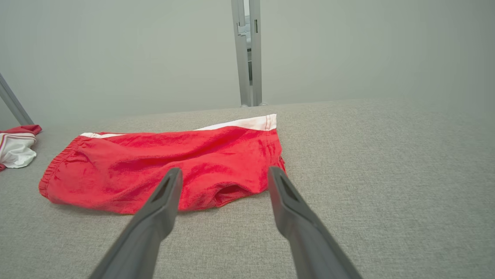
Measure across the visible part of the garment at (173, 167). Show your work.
Real size ≈ 31.5 cm
Endpoints: (40, 181), (280, 157)
Apparent size = sqrt((280 - 40)^2 + (181 - 157)^2) = 241 px
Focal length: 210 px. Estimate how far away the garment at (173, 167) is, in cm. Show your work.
Depth = focal length * real size / apparent size = 210 * 31.5 / 241 = 27.4 cm
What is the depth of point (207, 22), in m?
0.66
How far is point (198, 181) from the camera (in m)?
0.25
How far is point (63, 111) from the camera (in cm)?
91.3
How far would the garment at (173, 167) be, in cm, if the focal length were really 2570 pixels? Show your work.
Depth = focal length * real size / apparent size = 2570 * 31.5 / 241 = 335.9 cm
